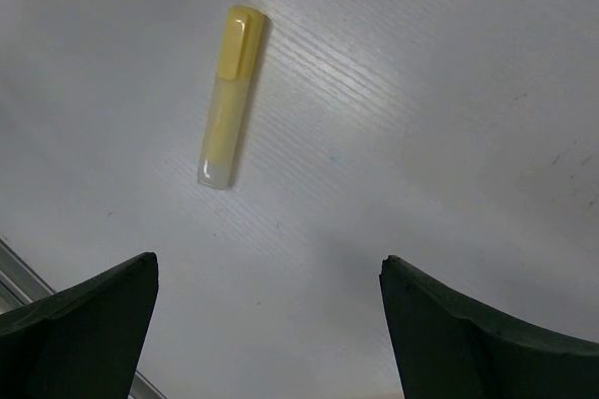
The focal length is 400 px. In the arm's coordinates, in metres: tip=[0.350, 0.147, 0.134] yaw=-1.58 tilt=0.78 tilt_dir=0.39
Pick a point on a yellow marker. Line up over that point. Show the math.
Yellow marker: at (231, 95)
Spot straight below the gripper: (341, 213)
Error right in the image ≈ -0.071 m
Error up in the image ≈ 0.074 m
Image right, in the arm's axes = (cos(yaw), sin(yaw)) = (cos(-1.58), sin(-1.58)) = (-0.009, -1.000)
Image up, in the arm's axes = (-sin(yaw), cos(yaw)) = (1.000, -0.009)
Move = error right * image right + error up * image up = -0.071 * (-0.009, -1.000) + 0.074 * (1.000, -0.009) = (0.075, 0.070) m
Goal = tip + move = (0.350, 0.147) + (0.075, 0.070) = (0.425, 0.217) m
Length of the move = sqrt(0.075^2 + 0.070^2) = 0.103 m
Lined up already (within 0.02 m)? 0.103 >= 0.02, so no
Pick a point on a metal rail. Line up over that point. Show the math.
Metal rail: at (28, 282)
Spot straight below the gripper: (341, 213)
Error right in the image ≈ -0.308 m
Error up in the image ≈ -0.090 m
Image right, in the arm's axes = (cos(yaw), sin(yaw)) = (cos(-1.58), sin(-1.58)) = (-0.009, -1.000)
Image up, in the arm's axes = (-sin(yaw), cos(yaw)) = (1.000, -0.009)
Move = error right * image right + error up * image up = -0.308 * (-0.009, -1.000) + (-0.090) * (1.000, -0.009) = (-0.087, 0.309) m
Goal = tip + move = (0.350, 0.147) + (-0.087, 0.309) = (0.263, 0.456) m
Length of the move = sqrt((-0.087)^2 + 0.309^2) = 0.321 m
Lined up already (within 0.02 m)? 0.321 >= 0.02, so no
